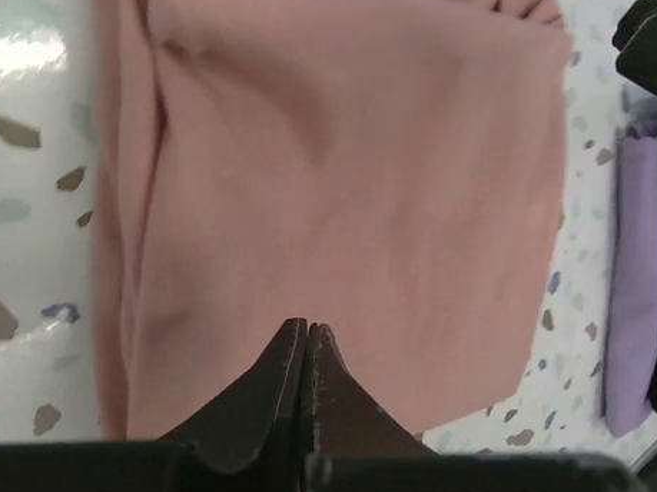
Please report the distance between the lens and pixel (191,112).
1) 0.308m 2) 0.092m 3) 0.050m 4) 0.168m
Answer: 4) 0.168m
If you measured from the camera, would pixel (299,55) or pixel (434,168) be closer?
1) pixel (434,168) 2) pixel (299,55)
Answer: 2) pixel (299,55)
How far does the camera sit from pixel (435,96)?
1) 0.094m 2) 0.060m 3) 0.146m 4) 0.227m
Answer: 4) 0.227m
At what distance from the camera does pixel (78,385) appear?
1) 0.091m 2) 0.198m 3) 0.292m 4) 0.134m
Answer: 2) 0.198m
Depth estimate for pixel (46,256), please.
1) 0.294m 2) 0.116m 3) 0.184m
Answer: 3) 0.184m
What's the distance from my viewpoint to pixel (140,39)?
1) 0.153m 2) 0.084m
Answer: 1) 0.153m
